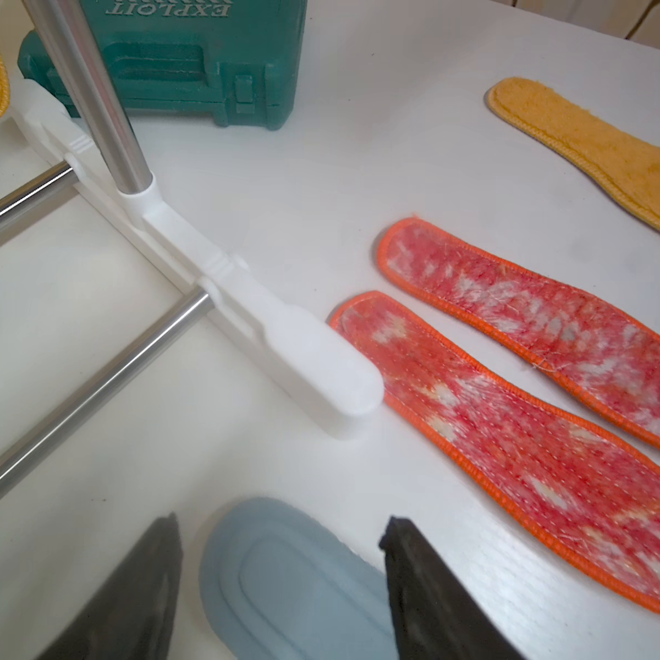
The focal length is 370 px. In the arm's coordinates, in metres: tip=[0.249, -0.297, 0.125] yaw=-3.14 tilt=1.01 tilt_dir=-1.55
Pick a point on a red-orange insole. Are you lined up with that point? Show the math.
Red-orange insole: at (590, 496)
Spot straight below the gripper: (289, 548)
Error right in the image ≈ 0.162 m
Error up in the image ≈ 0.023 m
Image right, in the arm's axes = (cos(yaw), sin(yaw)) = (cos(-3.14), sin(-3.14)) = (-1.000, -0.002)
Image up, in the arm's axes = (-sin(yaw), cos(yaw)) = (0.002, -1.000)
Move = error right * image right + error up * image up = 0.162 * (-1.000, -0.002) + 0.023 * (0.002, -1.000) = (-0.162, -0.023) m
Target = tip + move = (0.249, -0.297) + (-0.162, -0.023) = (0.087, -0.320) m
Length of the move = sqrt((-0.162)^2 + (-0.023)^2) = 0.164 m
Lined up (within 0.02 m)? 0.164 >= 0.02, so no
